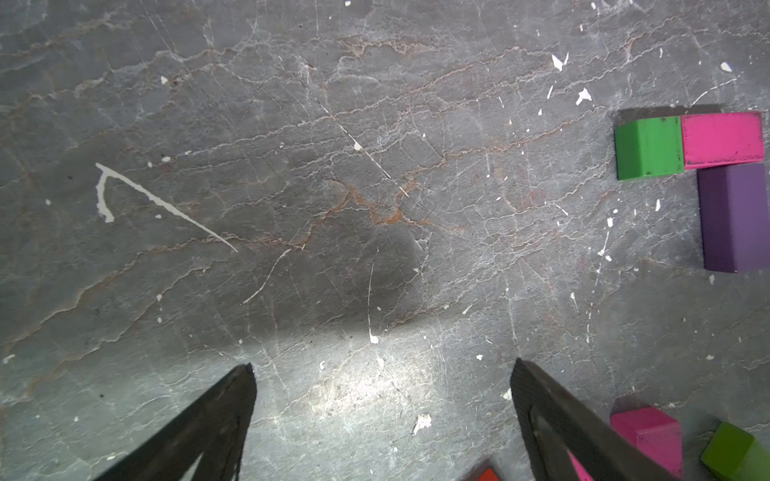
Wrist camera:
What is the remaining forward travel for the fingers to reach the green block at 648,139, in centimetres? Roughly is fine. Reply in plain English.
Answer: Depth-wise, along the approach, the green block at 648,139 lies in front of the fingers by 9cm.
Say whether the short pink block at 648,428 is less than 8cm from the pincer tips. (Y/N)
Answer: N
how far should the hand go to the side and up or down to be in front of the green block at 648,139
(in centimetres) Roughly is fine. Reply in plain English.
Answer: Pointing the fingers straight at the green block at 648,139 calls for a shift of 15cm right and 6cm up.
